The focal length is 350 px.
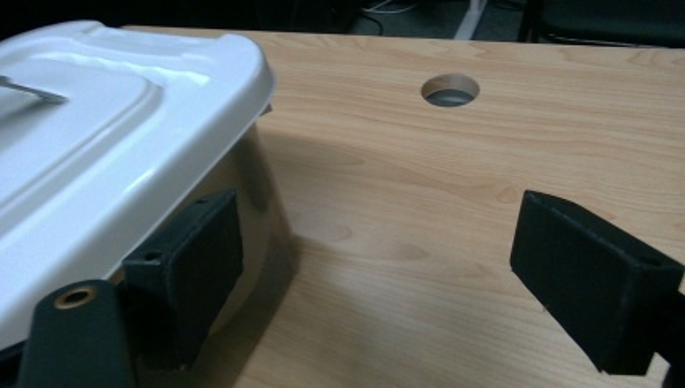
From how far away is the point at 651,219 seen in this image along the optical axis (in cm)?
20.1

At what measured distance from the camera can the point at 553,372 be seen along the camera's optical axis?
16.3 centimetres

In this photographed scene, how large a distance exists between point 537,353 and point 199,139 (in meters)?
0.18

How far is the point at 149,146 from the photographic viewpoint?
127mm

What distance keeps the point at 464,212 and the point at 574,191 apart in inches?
2.75

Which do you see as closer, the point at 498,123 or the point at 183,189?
the point at 183,189

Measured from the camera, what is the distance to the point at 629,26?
64.7cm

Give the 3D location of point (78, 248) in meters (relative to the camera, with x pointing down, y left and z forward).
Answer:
(0.016, 0.076, 0.100)

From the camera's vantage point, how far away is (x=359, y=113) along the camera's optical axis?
1.019ft

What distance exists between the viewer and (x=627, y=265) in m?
0.06

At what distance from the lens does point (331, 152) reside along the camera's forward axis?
28.6cm

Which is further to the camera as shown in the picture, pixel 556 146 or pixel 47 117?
pixel 556 146

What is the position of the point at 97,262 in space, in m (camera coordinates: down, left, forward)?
(0.019, 0.068, 0.097)

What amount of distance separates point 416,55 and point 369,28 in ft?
5.10

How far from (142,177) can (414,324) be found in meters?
0.15

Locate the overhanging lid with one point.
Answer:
(121, 122)

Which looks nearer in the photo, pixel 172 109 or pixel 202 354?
pixel 172 109

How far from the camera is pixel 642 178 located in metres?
0.22
